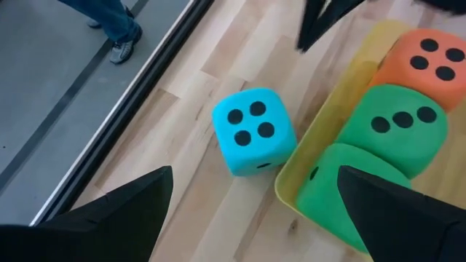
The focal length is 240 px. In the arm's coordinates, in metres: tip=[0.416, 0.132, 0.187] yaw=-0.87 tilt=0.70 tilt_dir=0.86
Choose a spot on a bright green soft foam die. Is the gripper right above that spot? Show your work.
Bright green soft foam die: pixel (319, 202)
Where the gripper would land: (266, 201)
Offset right in the picture ~ 0.049 m
Offset up in the picture ~ -0.007 m
Picture right, in the arm's axes = (cos(yaw), sin(yaw)) = (cos(-0.87), sin(-0.87)) = (0.645, -0.764)
Picture up, in the arm's axes = (-sin(yaw), cos(yaw)) = (0.764, 0.645)
Move = offset right * picture right + offset up * picture up = 0.049 * (0.645, -0.764) + (-0.007) * (0.764, 0.645) = (0.026, -0.042) m
Goal = tip + move = (0.416, 0.132) + (0.026, -0.042) = (0.442, 0.090) m
Length of the move = sqrt(0.026**2 + (-0.042)**2) = 0.049 m
Lined up (within 0.02 m)? 0.049 >= 0.02, so no
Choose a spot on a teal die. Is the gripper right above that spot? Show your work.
Teal die: pixel (253, 126)
Where the gripper would land: (266, 201)
Offset right in the picture ~ -0.009 m
Offset up in the picture ~ 0.070 m
Picture right, in the arm's axes = (cos(yaw), sin(yaw)) = (cos(-0.87), sin(-0.87)) = (0.645, -0.764)
Picture up, in the arm's axes = (-sin(yaw), cos(yaw)) = (0.764, 0.645)
Move = offset right * picture right + offset up * picture up = -0.009 * (0.645, -0.764) + 0.070 * (0.764, 0.645) = (0.048, 0.052) m
Goal = tip + move = (0.416, 0.132) + (0.048, 0.052) = (0.464, 0.184) m
Length of the move = sqrt(0.048**2 + 0.052**2) = 0.071 m
Lined up (within 0.02 m)? 0.071 >= 0.02, so no
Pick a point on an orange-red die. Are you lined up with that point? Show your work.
Orange-red die: pixel (423, 65)
Where the gripper would land: (266, 201)
Offset right in the picture ~ 0.166 m
Offset up in the picture ~ 0.124 m
Picture right, in the arm's axes = (cos(yaw), sin(yaw)) = (cos(-0.87), sin(-0.87)) = (0.645, -0.764)
Picture up, in the arm's axes = (-sin(yaw), cos(yaw)) = (0.764, 0.645)
Move = offset right * picture right + offset up * picture up = 0.166 * (0.645, -0.764) + 0.124 * (0.764, 0.645) = (0.202, -0.047) m
Goal = tip + move = (0.416, 0.132) + (0.202, -0.047) = (0.618, 0.085) m
Length of the move = sqrt(0.202**2 + (-0.047)**2) = 0.207 m
Lined up (within 0.02 m)? 0.207 >= 0.02, so no
